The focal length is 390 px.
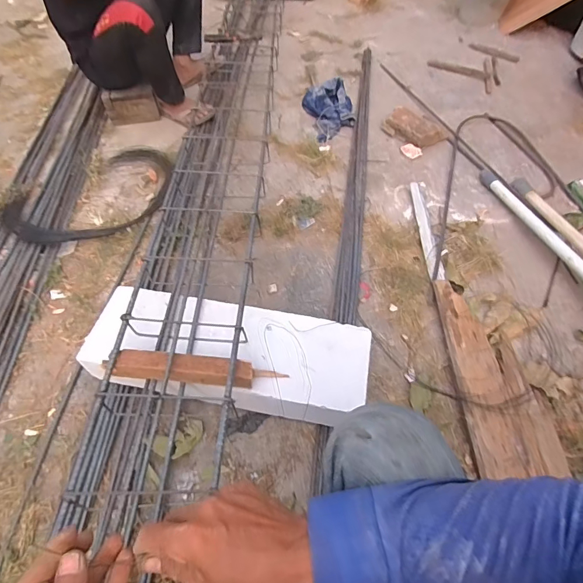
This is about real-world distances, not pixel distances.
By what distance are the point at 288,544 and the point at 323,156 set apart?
1.196 meters

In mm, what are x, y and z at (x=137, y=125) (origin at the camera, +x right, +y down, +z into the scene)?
(-564, -609, 1421)

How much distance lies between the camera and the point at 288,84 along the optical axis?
1550mm

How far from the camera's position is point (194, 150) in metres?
1.272

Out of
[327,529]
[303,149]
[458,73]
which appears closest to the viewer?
[327,529]

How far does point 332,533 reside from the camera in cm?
31.6

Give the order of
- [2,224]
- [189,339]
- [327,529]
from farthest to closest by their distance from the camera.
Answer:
[2,224], [189,339], [327,529]

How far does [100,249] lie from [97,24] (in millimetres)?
693

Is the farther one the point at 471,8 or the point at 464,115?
the point at 471,8

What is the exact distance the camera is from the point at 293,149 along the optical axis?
1.321 meters

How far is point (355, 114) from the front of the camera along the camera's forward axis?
4.495ft

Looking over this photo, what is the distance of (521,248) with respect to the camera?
3.509 feet

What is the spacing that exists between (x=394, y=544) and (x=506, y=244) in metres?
0.997

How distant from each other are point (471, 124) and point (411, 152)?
0.264 m

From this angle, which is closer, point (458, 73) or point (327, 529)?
point (327, 529)

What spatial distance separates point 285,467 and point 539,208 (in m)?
0.948

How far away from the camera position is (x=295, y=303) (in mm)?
1007

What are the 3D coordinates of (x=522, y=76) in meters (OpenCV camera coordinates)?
(0.874, -0.813, 1.478)

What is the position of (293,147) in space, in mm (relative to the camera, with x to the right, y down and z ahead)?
(6, -489, 1320)

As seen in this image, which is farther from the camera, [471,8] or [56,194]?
[471,8]

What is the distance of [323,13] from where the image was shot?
1.844m

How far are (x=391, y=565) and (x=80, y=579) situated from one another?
235mm

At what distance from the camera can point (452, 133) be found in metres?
1.316
